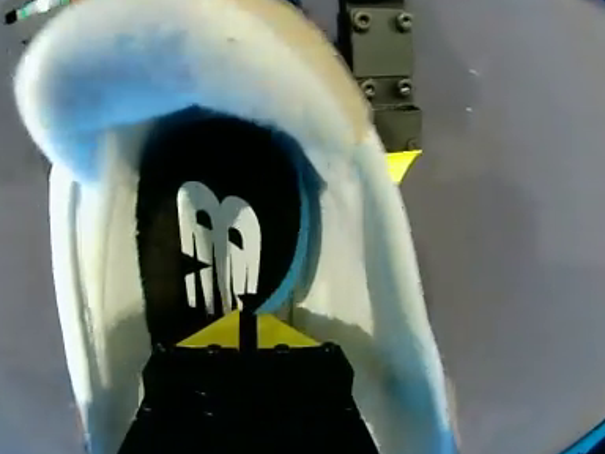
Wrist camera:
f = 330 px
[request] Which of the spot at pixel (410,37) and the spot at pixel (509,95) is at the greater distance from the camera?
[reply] spot at pixel (509,95)
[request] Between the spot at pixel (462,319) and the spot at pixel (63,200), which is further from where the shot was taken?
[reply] spot at pixel (462,319)
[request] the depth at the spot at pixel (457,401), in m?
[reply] 0.163
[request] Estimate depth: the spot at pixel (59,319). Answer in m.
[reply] 0.144
